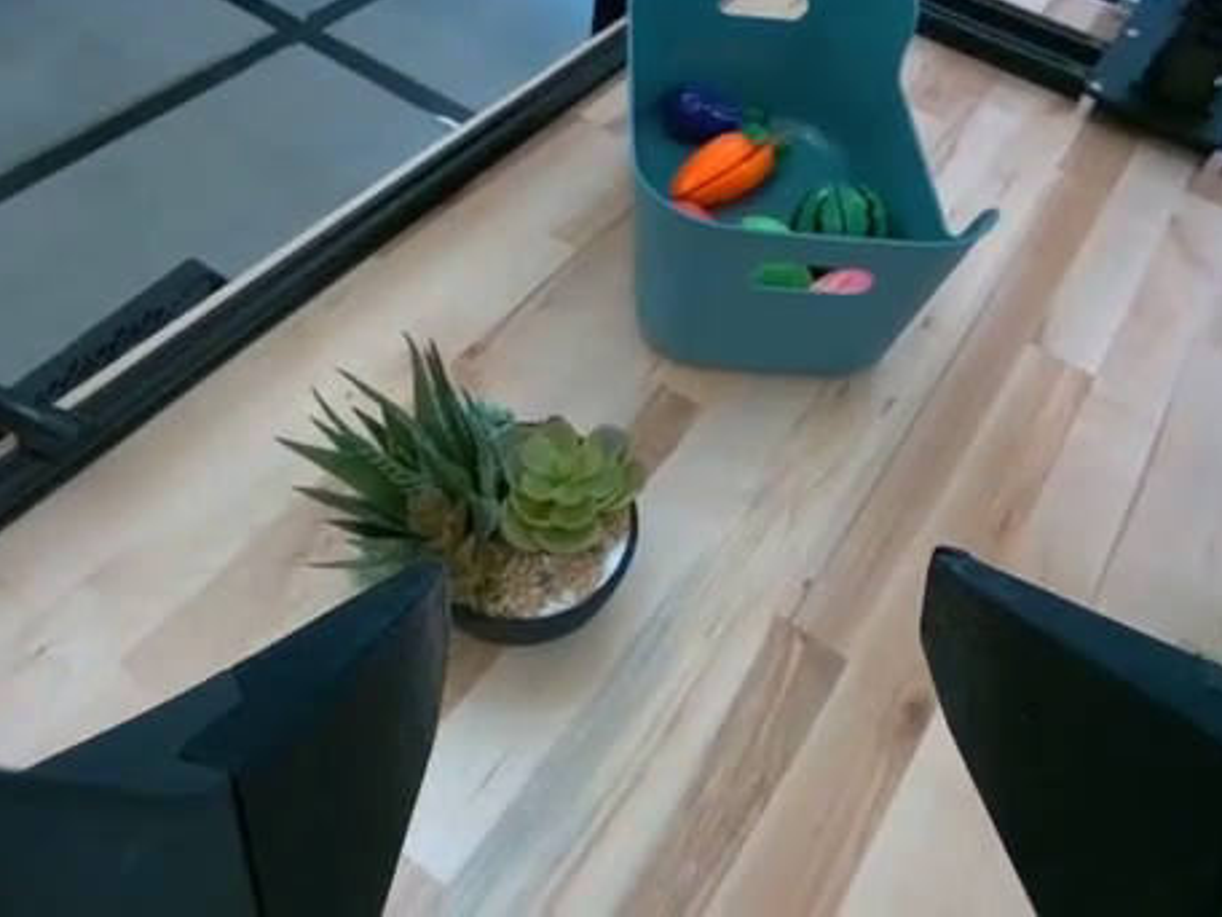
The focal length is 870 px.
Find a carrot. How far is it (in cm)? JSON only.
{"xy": [732, 164], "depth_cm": 56.9}
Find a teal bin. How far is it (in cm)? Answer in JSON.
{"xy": [810, 68], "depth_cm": 60.8}
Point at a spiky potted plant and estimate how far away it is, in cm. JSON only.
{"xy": [489, 492], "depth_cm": 34.7}
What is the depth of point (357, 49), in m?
2.139
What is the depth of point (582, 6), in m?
2.353
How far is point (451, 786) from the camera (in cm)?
36.3
